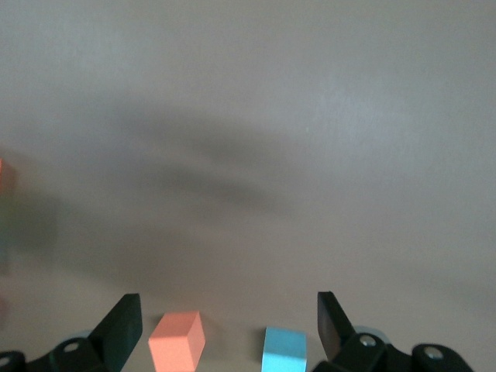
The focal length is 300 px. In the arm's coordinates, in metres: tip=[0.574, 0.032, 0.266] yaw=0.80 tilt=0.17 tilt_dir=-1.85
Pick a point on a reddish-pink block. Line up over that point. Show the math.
Reddish-pink block: pixel (176, 342)
Going straight down, the gripper lands at: (267, 192)
Gap right in the picture ≈ -0.126 m
Gap up in the picture ≈ -0.207 m
Picture right, in the arm's axes = (cos(yaw), sin(yaw)) = (cos(0.80), sin(0.80)) = (0.697, 0.717)
Picture up, in the arm's axes = (-sin(yaw), cos(yaw)) = (-0.717, 0.697)
Move = gap right × picture right + gap up × picture up = -0.126 × (0.697, 0.717) + (-0.207) × (-0.717, 0.697) = (0.061, -0.235) m
Target = tip + move = (0.574, 0.032) + (0.061, -0.235) = (0.635, -0.203) m
Length of the move = √(0.061² + (-0.235)²) = 0.243 m
Lined up to begin with (within 0.02 m)? 0.243 ≥ 0.02, so no
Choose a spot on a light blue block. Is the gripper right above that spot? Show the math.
Light blue block: pixel (284, 346)
Going straight down, the gripper lands at: (267, 192)
Gap right in the picture ≈ 0.027 m
Gap up in the picture ≈ -0.220 m
Picture right, in the arm's axes = (cos(yaw), sin(yaw)) = (cos(0.80), sin(0.80)) = (0.697, 0.717)
Picture up, in the arm's axes = (-sin(yaw), cos(yaw)) = (-0.717, 0.697)
Move = gap right × picture right + gap up × picture up = 0.027 × (0.697, 0.717) + (-0.220) × (-0.717, 0.697) = (0.177, -0.134) m
Target = tip + move = (0.574, 0.032) + (0.177, -0.134) = (0.751, -0.102) m
Length of the move = √(0.177² + (-0.134)²) = 0.222 m
Lined up (within 0.02 m)? 0.222 ≥ 0.02, so no
